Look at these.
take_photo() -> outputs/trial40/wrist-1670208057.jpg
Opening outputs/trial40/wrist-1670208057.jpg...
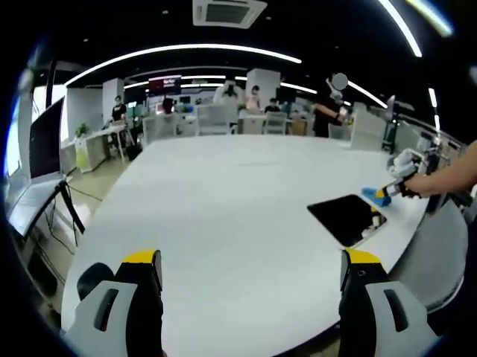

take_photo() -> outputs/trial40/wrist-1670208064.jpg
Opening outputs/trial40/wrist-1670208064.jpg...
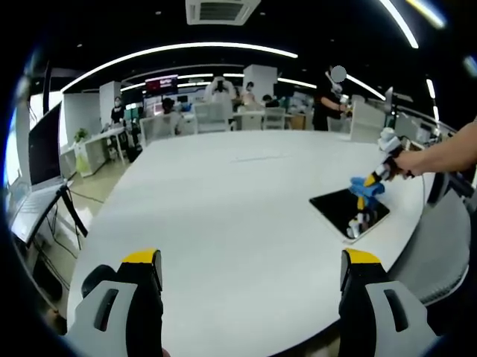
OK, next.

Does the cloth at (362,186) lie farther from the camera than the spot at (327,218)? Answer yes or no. yes
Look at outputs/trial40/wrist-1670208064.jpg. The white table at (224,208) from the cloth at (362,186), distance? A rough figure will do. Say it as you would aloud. four hundred seventeen millimetres
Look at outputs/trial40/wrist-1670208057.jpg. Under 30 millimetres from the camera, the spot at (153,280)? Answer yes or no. no
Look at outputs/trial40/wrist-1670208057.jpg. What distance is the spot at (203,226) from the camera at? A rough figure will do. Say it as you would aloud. three hundred thirteen millimetres
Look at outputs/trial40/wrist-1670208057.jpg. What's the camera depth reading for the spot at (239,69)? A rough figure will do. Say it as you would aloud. four thousand seven hundred twenty-one millimetres
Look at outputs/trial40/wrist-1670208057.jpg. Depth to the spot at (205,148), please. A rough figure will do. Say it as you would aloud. eight hundred twenty-six millimetres
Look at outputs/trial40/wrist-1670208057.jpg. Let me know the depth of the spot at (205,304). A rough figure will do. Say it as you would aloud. one hundred sixty-five millimetres
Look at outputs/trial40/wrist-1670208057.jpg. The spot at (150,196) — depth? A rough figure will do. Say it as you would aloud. three hundred ninety-three millimetres
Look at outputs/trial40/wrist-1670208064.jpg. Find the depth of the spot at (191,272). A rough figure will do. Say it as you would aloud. two hundred ten millimetres
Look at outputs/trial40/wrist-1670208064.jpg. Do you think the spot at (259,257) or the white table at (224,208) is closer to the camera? the spot at (259,257)
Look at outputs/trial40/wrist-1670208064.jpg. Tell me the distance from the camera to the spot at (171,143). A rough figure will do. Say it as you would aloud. nine hundred five millimetres
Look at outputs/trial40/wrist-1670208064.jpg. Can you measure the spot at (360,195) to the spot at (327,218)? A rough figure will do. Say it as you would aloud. one hundred seventy-five millimetres
